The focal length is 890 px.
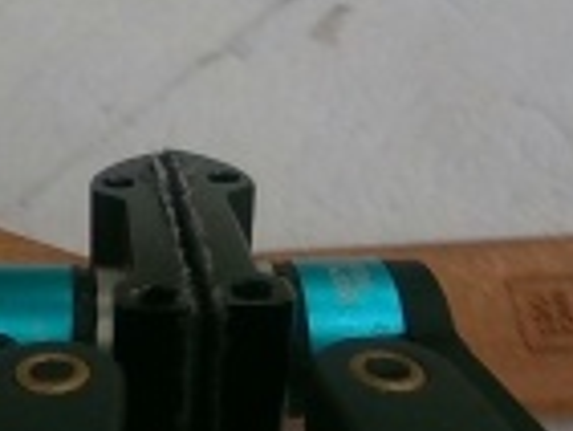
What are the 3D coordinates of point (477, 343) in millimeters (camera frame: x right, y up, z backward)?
(24, -16, -123)

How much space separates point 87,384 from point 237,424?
0.02m

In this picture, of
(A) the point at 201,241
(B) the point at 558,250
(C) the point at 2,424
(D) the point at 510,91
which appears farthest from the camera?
(D) the point at 510,91

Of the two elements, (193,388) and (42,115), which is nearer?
(193,388)

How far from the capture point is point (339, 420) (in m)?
0.06

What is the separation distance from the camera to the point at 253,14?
0.527 feet

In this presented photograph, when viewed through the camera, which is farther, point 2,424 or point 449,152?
point 449,152

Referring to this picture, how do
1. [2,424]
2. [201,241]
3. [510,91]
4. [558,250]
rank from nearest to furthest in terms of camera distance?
[2,424] → [201,241] → [558,250] → [510,91]

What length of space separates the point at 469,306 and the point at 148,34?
2.84 inches

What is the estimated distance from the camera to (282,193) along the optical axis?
0.14 metres

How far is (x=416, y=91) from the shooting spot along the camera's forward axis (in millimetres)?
152

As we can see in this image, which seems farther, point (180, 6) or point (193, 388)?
point (180, 6)

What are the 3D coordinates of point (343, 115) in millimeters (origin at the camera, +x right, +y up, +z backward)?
(8, 16, -148)

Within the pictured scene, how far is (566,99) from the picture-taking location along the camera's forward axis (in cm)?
15.2

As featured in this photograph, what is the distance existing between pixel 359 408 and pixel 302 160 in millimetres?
81

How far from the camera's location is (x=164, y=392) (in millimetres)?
73

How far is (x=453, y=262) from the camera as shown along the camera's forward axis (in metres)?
0.13

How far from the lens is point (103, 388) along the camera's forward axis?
61mm

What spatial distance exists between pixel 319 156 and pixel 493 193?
0.03m

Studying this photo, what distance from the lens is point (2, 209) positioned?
0.13 m

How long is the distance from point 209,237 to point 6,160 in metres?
0.07

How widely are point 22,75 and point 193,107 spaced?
31 mm

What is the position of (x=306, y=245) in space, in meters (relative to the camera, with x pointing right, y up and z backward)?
(0.002, -0.004, -0.134)
